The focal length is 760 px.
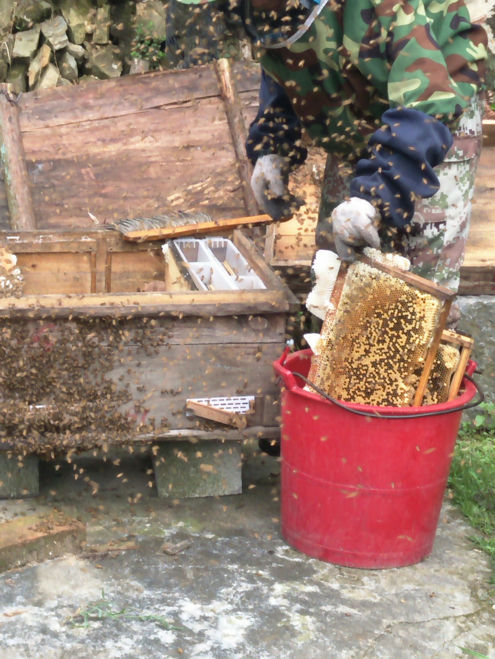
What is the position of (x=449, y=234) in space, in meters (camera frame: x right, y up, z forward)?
(0.67, 0.32, 2.54)

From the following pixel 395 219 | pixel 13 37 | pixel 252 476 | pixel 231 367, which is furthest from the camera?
pixel 13 37

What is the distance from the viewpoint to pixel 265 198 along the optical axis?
295 centimetres

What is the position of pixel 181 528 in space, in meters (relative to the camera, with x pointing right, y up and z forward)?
(-0.24, -0.73, 2.78)

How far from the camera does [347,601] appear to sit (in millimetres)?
2342

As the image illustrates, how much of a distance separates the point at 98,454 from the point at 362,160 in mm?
1841

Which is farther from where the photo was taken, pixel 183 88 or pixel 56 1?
pixel 56 1

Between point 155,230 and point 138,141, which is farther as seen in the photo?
point 138,141

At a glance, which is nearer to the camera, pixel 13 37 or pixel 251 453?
pixel 251 453

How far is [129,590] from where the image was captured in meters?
2.35

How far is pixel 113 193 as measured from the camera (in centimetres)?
421

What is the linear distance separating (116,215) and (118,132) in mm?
558

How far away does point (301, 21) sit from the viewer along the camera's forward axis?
231 centimetres

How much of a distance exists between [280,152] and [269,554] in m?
1.48

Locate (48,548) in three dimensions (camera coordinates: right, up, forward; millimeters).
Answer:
(-658, -727, 2510)

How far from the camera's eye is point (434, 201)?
2484mm

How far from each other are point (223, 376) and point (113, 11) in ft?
22.1

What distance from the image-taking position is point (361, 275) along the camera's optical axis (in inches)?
93.5

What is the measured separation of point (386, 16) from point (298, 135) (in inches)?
29.0

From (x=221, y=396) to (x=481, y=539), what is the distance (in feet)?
3.49

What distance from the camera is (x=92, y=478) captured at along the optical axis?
3.17 metres

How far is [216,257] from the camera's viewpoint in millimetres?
3562

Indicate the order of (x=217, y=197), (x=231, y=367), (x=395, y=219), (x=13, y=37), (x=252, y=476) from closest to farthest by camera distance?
(x=395, y=219), (x=231, y=367), (x=252, y=476), (x=217, y=197), (x=13, y=37)
